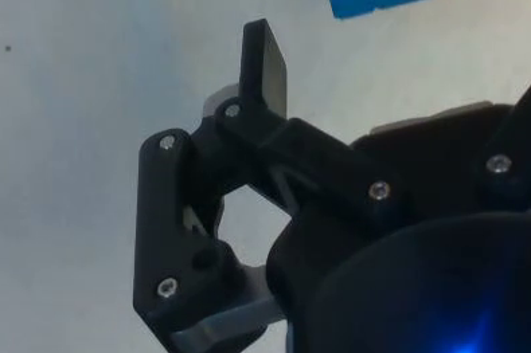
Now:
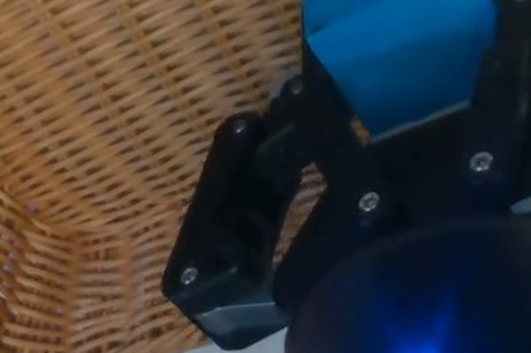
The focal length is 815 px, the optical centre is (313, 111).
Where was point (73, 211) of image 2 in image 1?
out of view
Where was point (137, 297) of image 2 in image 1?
out of view
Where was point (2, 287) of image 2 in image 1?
out of view
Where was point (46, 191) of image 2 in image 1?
out of view
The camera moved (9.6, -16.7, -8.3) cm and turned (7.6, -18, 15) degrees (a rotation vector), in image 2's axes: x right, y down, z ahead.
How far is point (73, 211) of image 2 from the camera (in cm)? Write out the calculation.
Match in image 1: out of view, so can't triangulate
Depth by eye ≈ 33.6 cm
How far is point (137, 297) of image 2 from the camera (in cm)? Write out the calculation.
Match in image 1: out of view, so can't triangulate
Depth by eye ≈ 32.8 cm
